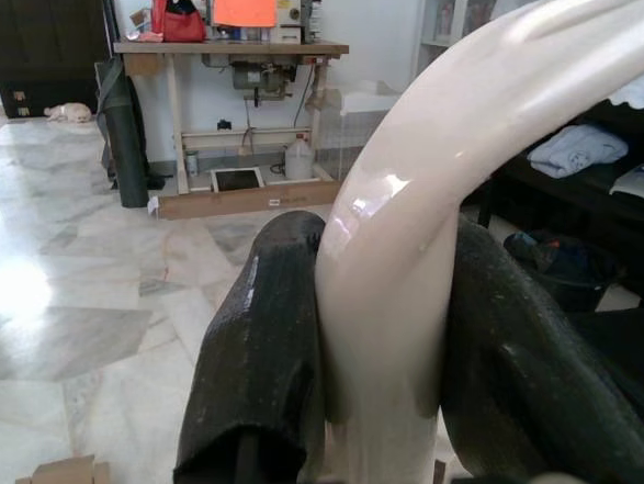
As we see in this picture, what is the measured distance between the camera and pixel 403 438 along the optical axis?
0.245 ft

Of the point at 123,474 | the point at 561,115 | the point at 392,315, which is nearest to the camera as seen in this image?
the point at 392,315

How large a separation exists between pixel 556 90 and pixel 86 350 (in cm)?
134.5

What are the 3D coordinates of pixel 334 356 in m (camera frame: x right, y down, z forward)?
(0.002, 0.018, 0.069)

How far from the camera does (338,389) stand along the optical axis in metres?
0.071

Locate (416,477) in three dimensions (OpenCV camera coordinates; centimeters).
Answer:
(1.6, 4.0, 7.7)

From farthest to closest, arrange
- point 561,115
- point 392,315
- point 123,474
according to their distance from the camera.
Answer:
point 123,474, point 561,115, point 392,315

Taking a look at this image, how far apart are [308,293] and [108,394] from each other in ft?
3.892

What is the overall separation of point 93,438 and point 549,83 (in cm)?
114.0

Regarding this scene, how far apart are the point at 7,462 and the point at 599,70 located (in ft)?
3.921

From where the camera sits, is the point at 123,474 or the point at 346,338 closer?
the point at 346,338

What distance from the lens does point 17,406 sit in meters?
1.033

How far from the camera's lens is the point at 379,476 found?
7.5 centimetres

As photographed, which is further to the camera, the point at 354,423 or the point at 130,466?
the point at 130,466

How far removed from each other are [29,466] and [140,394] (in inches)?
9.76

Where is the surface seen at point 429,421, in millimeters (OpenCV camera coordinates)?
(18, 30, 76)

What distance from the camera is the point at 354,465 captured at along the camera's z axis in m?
0.075

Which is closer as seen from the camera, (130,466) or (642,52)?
(642,52)

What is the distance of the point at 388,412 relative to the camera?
0.237 ft

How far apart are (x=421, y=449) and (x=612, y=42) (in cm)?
7.8

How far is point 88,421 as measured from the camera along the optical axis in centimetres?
100.4

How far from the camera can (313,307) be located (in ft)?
0.219

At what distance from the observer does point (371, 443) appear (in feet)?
0.243
